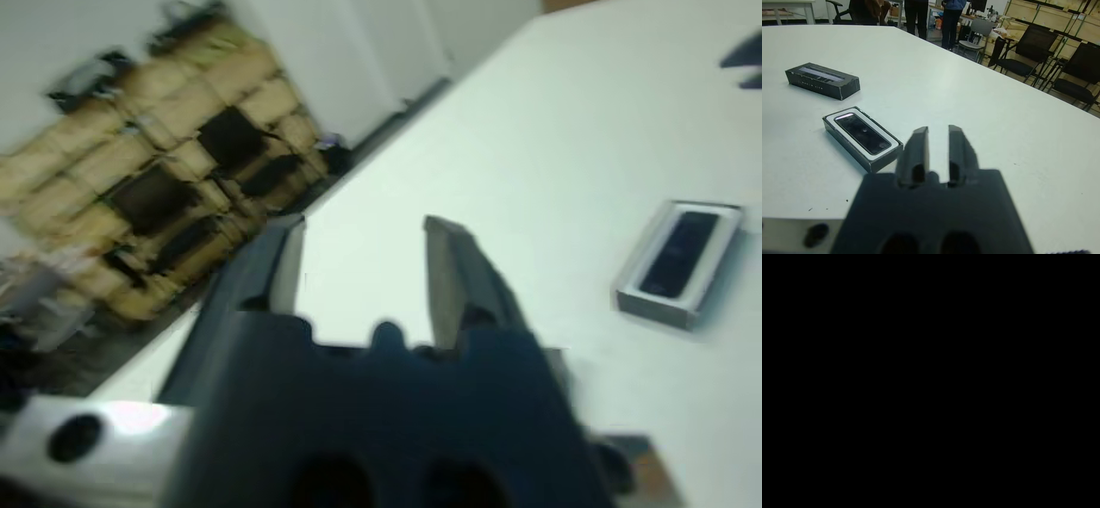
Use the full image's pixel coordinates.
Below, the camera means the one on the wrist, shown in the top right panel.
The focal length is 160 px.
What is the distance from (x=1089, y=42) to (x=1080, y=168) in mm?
2521

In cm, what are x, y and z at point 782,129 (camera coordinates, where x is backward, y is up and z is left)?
(-20.3, 0.9, 20.3)

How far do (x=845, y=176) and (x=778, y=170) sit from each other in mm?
69

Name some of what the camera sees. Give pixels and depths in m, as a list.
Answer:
- lid (823, 80): 0.264 m

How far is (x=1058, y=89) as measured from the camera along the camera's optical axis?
177.1cm

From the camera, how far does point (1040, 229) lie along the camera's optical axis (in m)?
0.17

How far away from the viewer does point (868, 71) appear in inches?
14.99

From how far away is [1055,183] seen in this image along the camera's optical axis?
22.7 centimetres

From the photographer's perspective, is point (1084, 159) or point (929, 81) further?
point (929, 81)

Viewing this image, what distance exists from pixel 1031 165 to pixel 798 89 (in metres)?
0.41

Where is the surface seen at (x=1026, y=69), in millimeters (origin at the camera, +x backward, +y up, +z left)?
(-2024, 864, -1165)

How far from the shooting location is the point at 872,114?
262 millimetres

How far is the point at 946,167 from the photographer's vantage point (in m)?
0.21

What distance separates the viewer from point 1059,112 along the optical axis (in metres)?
0.42

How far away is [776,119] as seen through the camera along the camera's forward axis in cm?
21.3

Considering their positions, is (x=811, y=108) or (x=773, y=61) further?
(x=773, y=61)

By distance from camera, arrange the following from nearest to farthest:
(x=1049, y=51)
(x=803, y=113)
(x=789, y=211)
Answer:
(x=789, y=211) → (x=803, y=113) → (x=1049, y=51)
